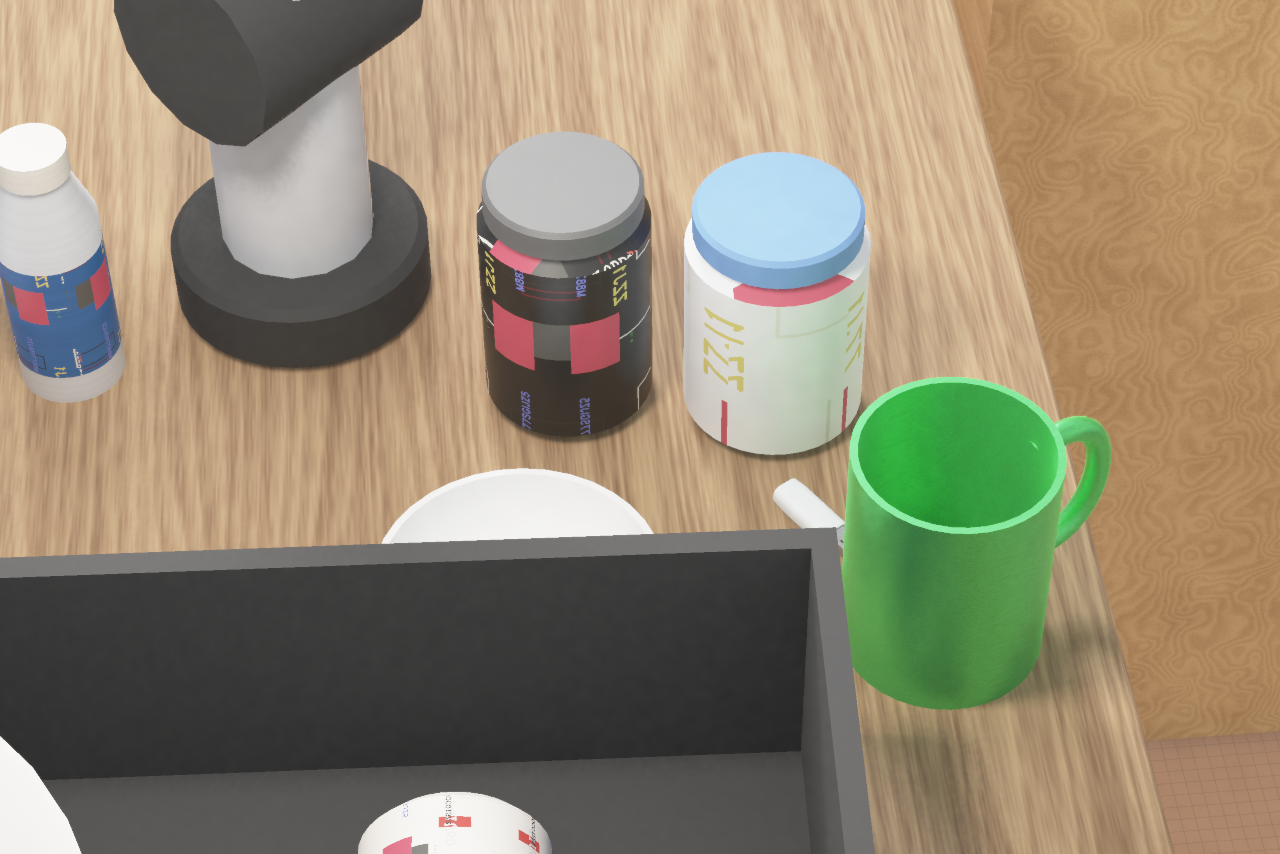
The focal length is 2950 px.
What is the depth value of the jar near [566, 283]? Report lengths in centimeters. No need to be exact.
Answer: about 118 cm
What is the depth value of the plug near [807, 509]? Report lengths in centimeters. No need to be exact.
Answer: about 121 cm
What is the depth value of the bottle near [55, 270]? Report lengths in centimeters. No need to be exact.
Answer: about 121 cm
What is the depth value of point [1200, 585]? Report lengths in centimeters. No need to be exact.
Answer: about 209 cm
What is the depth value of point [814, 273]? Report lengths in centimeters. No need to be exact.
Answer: about 117 cm
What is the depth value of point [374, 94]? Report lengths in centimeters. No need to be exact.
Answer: about 141 cm
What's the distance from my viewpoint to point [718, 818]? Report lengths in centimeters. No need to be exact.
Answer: about 111 cm
